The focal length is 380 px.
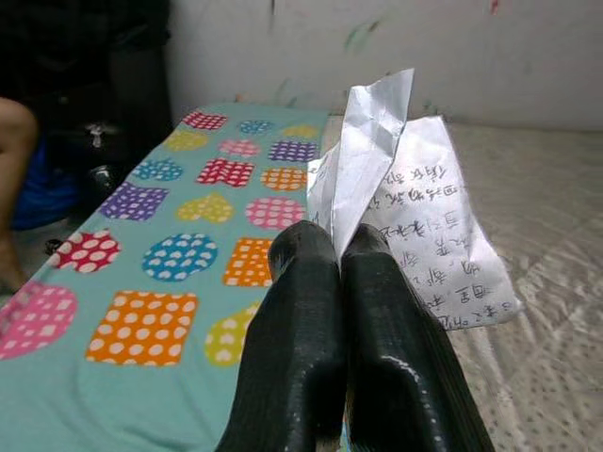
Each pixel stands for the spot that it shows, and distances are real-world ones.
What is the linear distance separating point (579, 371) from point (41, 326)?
0.74m

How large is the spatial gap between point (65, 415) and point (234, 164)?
26.89 inches

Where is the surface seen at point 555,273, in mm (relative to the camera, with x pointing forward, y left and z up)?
(697, -465, -91)

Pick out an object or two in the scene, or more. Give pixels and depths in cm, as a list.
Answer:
- creased white paper [414, 211]: 11.5 cm

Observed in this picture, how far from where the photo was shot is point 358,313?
0.212 ft

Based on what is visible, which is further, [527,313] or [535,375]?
[527,313]

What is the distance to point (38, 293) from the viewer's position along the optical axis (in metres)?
0.59

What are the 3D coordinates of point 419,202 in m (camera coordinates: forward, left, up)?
(0.115, -0.036, 0.006)

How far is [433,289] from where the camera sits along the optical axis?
0.370ft

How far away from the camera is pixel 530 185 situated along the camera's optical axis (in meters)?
1.00

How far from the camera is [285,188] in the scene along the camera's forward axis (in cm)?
91.1

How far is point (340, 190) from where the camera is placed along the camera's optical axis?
9.5 centimetres

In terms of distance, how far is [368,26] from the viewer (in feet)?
4.21

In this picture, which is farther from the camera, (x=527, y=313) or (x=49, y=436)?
(x=527, y=313)

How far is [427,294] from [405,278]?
0.148ft

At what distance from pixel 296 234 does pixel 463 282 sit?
0.06 metres

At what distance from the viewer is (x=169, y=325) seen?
556 mm

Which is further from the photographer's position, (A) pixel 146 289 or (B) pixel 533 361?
(A) pixel 146 289
